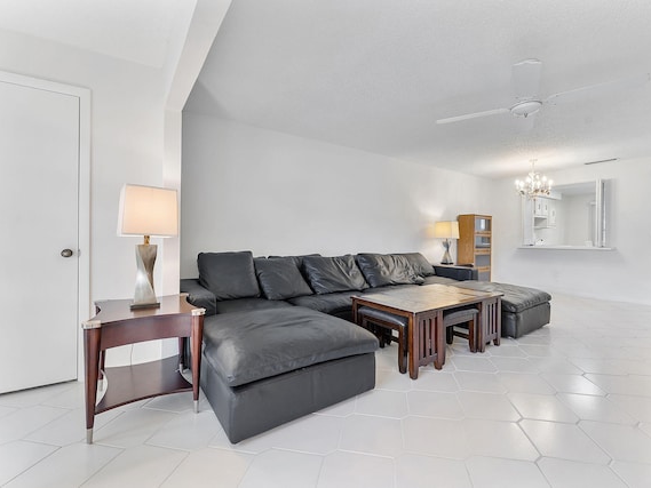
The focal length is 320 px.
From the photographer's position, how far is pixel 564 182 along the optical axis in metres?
5.58

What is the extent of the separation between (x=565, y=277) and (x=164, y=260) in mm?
6399

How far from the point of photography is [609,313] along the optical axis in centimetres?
423

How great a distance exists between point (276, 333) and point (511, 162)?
4955mm

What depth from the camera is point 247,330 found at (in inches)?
75.2

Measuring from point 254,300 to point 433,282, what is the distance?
8.07ft

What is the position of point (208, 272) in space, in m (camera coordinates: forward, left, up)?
(2.96, 1.08, -0.26)

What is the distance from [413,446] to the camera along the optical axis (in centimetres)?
157

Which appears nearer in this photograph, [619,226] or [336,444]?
[336,444]

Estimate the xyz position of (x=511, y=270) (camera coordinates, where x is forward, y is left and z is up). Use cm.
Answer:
(637, -373, -53)

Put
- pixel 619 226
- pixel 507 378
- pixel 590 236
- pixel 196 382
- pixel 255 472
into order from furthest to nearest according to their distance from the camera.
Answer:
pixel 590 236 > pixel 619 226 > pixel 507 378 > pixel 196 382 > pixel 255 472

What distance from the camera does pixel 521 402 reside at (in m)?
1.98

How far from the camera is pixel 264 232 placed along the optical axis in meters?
3.72

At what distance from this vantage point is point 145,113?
8.03ft

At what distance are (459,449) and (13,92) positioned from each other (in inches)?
131

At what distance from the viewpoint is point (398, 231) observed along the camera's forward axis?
5049mm

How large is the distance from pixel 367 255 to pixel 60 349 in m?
3.17

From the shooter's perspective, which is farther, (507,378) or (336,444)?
(507,378)

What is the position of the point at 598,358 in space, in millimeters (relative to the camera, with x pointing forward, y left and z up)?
(2662, -2291, -959)

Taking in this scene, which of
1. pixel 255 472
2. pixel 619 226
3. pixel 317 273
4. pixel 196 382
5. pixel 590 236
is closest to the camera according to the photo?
pixel 255 472

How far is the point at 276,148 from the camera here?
3.78 meters

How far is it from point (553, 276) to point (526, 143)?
3.02m

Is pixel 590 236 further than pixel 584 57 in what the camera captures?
Yes
